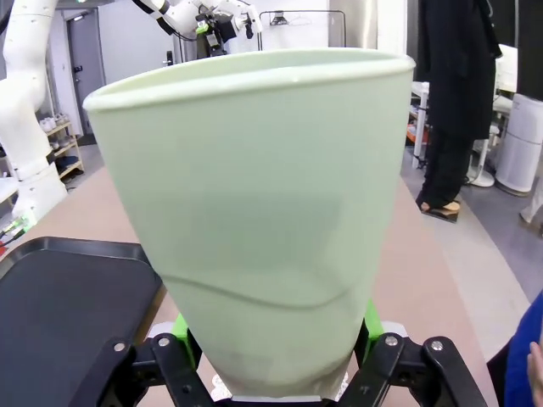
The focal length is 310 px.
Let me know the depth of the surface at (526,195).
82.4in
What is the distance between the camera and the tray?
10.2in
